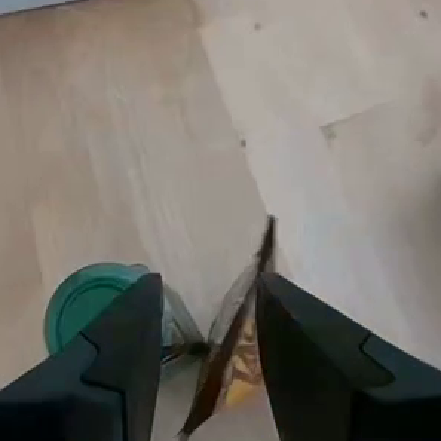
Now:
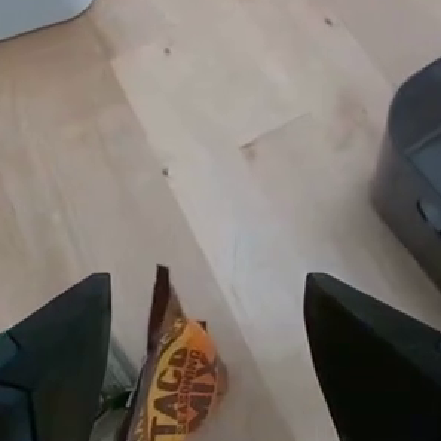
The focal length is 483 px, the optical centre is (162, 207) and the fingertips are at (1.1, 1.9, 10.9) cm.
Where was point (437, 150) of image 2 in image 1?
out of view
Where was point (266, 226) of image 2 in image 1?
[337, 207]
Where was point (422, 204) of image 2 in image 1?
out of view
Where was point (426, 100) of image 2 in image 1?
out of view
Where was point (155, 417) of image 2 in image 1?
[235, 362]
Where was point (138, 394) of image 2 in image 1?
[226, 344]
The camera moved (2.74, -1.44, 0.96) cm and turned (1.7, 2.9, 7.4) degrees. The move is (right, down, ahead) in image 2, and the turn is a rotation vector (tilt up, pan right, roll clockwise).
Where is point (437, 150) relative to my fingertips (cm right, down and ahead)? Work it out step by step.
Same point in image 1: out of view, so can't triangulate
Estimated depth ≈ 24.1 cm
Right of the camera ≈ 13.9 cm
Down from the camera ≈ -2.9 cm
Offset = (right, down, depth) - fingertips = (13.9, -2.9, 24.1) - (1.1, 1.9, 10.9) = (12.8, -4.8, 13.2) cm
If I closed now, would that point be between the fingertips? no
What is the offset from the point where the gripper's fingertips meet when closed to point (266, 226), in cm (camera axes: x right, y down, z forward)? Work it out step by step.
Same point in image 1: (337, 207)
Lens distortion: small
With the camera's turn undone = (337, 207) rotated by (-1.7, -2.9, -7.4) degrees = (309, 201)
Parallax in x = 309 - 266 = 43 px
Pixels from centre = 309 - 162 = 147 px
Depth = (focal length * move right - pixels from centre * move ahead) / parallax = (483 * 2.74 - 147 * 0.96) / 43 = (1323.42 - 141.12) / 43 = 1182.3 / 43 = 27.5 cm
Right of the camera = (x - centre x) * depth / focal length = (266 - 162) * 27.5 / 483 = 5.9 cm
Down from the camera = (y - centre y) * depth / focal length = (226 - 207) * 27.5 / 483 = 1.1 cm
Offset = (right, down, depth) - fingertips = (5.9, 1.1, 27.5) - (1.1, 1.9, 10.9) = (4.8, -0.8, 16.6) cm
If I closed now, would that point be between the fingertips? no
